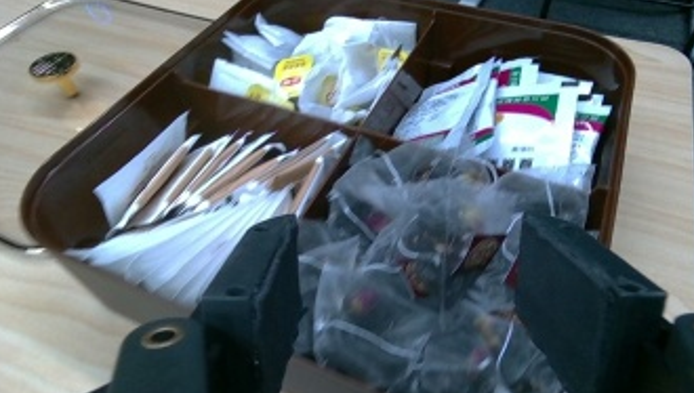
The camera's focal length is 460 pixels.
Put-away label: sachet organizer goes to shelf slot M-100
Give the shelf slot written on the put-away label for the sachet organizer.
The sachet organizer goes to shelf slot M-100.
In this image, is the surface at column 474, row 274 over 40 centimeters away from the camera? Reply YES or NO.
NO
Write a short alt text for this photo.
Black gripper jaws reach toward a brown divided box filled with assorted packets and sachets on a light wooden table.
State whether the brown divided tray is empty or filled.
filled with packets
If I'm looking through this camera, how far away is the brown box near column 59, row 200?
23 centimeters
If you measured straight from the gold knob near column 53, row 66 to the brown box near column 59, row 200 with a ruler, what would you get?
17 centimeters
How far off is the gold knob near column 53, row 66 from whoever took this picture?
35 centimeters
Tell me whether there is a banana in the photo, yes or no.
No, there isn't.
